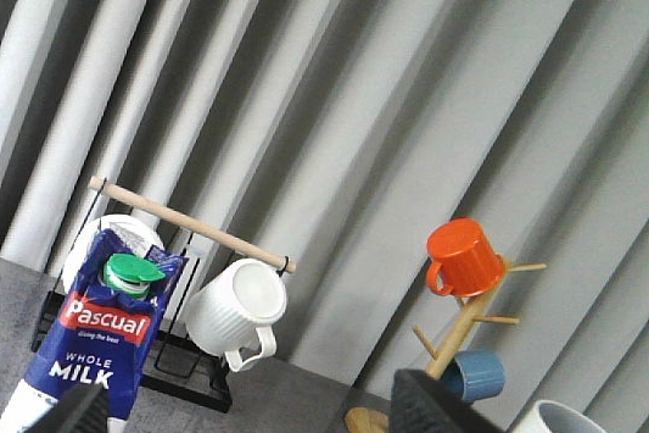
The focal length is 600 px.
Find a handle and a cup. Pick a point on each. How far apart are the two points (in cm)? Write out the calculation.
Handle: pixel (239, 365), depth ≈ 65.1 cm
Cup: pixel (233, 311), depth ≈ 59.8 cm
Gap across the image ≈ 6.2 cm
Depth gap = 65.1 − 59.8 = 5.3 cm
Straight-line distance = √(gap across the image² + depth gap²) = √(6.2² + 5.3²) = 8.2 cm
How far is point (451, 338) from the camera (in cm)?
74.8
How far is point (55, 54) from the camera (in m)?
0.70
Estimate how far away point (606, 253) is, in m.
0.86
